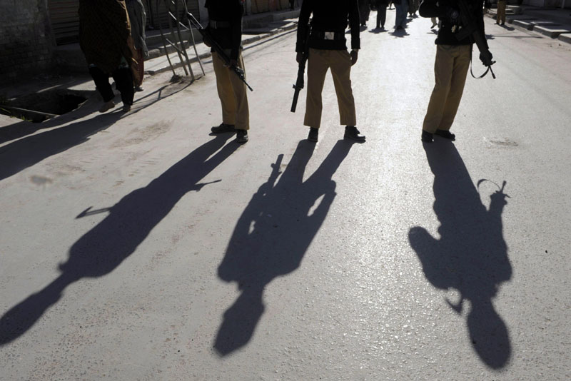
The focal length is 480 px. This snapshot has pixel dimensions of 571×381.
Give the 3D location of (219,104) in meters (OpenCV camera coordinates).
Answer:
(-0.96, -1.25, 6.91)

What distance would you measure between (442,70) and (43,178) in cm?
410

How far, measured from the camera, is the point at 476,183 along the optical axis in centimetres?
415

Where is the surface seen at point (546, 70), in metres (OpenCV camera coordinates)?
(4.96, -2.27, 9.04)

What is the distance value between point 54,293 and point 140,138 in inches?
118

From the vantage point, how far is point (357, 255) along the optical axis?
10.3 feet

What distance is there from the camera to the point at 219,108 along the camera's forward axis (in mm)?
6730

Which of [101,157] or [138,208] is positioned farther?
[101,157]

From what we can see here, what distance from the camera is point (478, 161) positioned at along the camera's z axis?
15.2 ft

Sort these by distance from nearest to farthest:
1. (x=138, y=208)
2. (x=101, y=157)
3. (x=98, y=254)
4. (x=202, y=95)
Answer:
(x=98, y=254) < (x=138, y=208) < (x=101, y=157) < (x=202, y=95)

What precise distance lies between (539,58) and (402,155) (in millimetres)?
7802

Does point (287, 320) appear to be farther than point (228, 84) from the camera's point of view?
No

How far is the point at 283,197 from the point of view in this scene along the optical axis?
397 centimetres

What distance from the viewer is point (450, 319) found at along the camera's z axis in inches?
99.5

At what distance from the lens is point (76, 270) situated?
3.03 meters

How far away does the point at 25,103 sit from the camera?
743 centimetres

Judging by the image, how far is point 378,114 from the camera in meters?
6.20

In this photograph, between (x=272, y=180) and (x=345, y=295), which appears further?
(x=272, y=180)

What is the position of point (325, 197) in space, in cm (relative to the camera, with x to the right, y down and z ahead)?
(33, 6, 395)

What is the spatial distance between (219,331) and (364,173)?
2.37 metres

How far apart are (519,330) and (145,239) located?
7.94ft

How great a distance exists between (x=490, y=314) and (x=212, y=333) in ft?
4.88

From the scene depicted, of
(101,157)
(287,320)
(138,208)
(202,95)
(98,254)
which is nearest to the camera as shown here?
(287,320)
